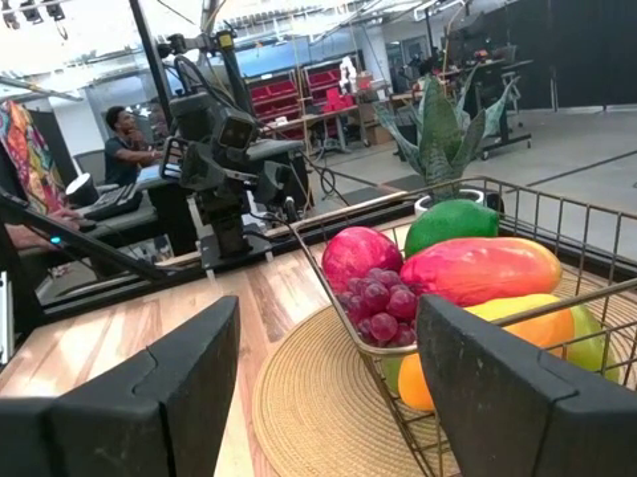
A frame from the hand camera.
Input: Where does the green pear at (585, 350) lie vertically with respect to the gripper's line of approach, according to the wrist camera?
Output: 12 centimetres down in the wrist view.
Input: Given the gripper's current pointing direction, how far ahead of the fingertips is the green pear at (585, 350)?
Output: About 15 centimetres along the axis.
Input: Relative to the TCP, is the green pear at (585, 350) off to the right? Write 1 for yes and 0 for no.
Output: 1
